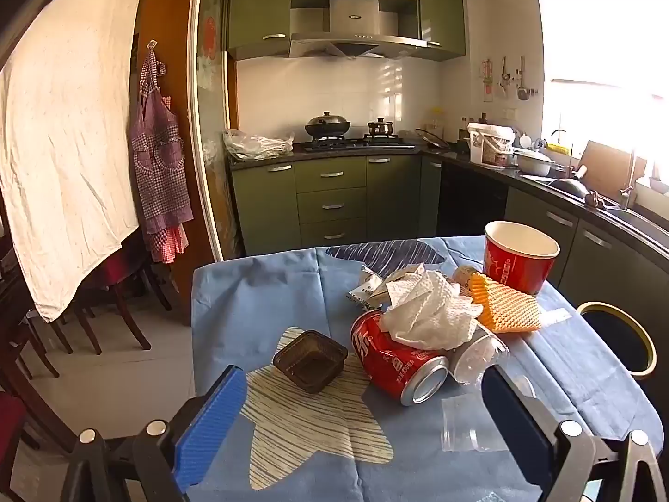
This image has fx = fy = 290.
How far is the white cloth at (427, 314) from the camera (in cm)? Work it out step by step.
Real size ≈ 8.2 cm
Edge pixels: (416, 347), (441, 274)
Apparent size = √((441 − 416)² + (347 − 274)²) = 77 px
Distance = focal length × real size / apparent size = 290 × 8.2 / 77 = 30.9 cm
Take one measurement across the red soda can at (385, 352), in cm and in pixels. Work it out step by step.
Real size ≈ 11.8 cm
Edge pixels: (352, 328), (437, 390)
Apparent size = √((437 − 352)² + (390 − 328)²) = 105 px
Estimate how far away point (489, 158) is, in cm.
121.3
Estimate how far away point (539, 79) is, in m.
1.14
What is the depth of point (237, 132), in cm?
149.0
